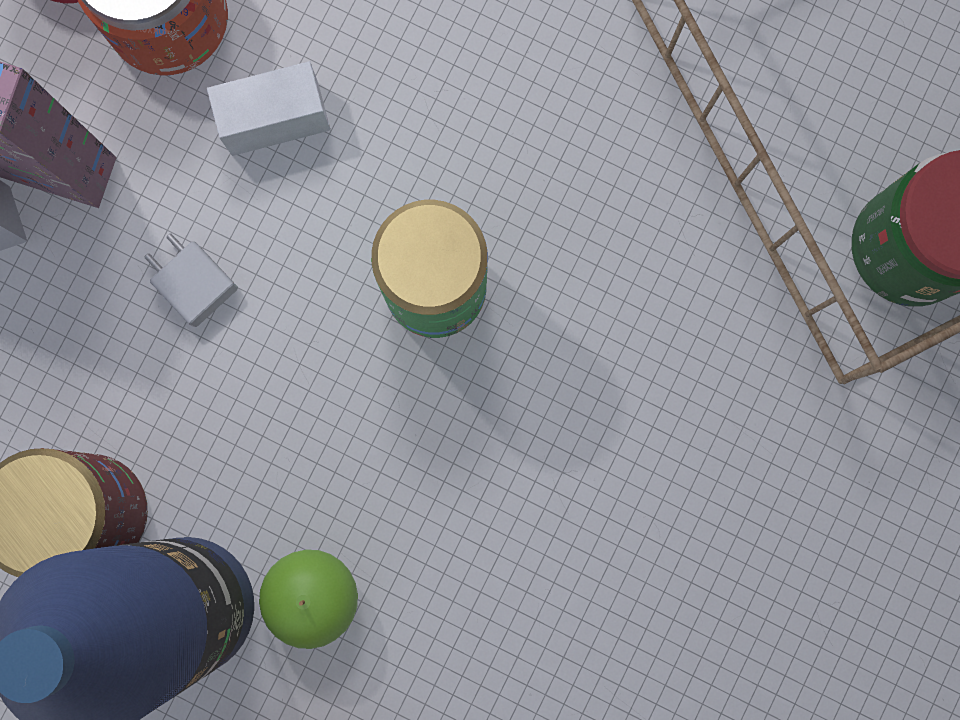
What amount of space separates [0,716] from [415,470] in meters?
0.303

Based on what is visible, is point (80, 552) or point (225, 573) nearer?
point (80, 552)

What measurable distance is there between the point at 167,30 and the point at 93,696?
41.5cm

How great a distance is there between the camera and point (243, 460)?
887 millimetres

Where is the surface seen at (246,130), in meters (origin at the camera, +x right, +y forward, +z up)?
(-0.146, 0.862, 0.143)

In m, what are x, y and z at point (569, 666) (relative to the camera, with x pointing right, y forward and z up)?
(0.057, 0.875, -0.194)

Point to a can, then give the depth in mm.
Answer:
(431, 267), 776 mm

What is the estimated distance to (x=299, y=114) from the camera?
863 millimetres

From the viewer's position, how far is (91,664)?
1.964 ft

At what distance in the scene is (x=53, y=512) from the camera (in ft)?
2.540

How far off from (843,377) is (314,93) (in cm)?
38.0

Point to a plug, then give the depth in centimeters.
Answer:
(191, 282), 87.7 centimeters

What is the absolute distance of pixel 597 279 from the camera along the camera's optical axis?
35.41 inches

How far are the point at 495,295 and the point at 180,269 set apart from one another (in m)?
0.202

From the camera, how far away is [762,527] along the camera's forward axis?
88.4cm

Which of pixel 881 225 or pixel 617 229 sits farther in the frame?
pixel 617 229

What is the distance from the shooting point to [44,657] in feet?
1.866

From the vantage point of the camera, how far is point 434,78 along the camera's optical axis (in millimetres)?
912

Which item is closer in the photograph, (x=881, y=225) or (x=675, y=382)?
(x=881, y=225)
